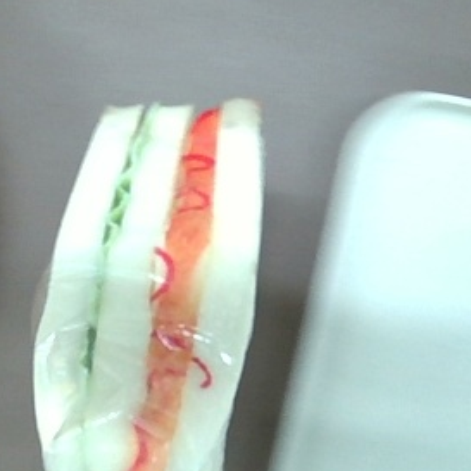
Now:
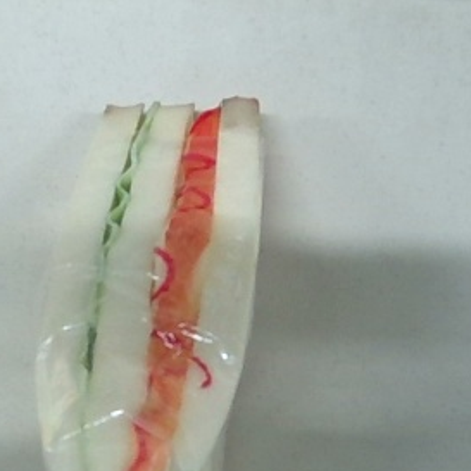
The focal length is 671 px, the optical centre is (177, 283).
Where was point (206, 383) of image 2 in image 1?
moved
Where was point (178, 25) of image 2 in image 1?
out of view
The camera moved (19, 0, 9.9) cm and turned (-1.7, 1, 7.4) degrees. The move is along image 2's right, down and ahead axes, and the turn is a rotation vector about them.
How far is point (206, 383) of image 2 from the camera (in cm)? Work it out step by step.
In image 1: it moved, so can't triangulate
Estimated depth ≈ 14.0 cm
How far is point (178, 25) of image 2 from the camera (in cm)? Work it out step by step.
In image 1: out of view, so can't triangulate
Estimated depth ≈ 20.4 cm
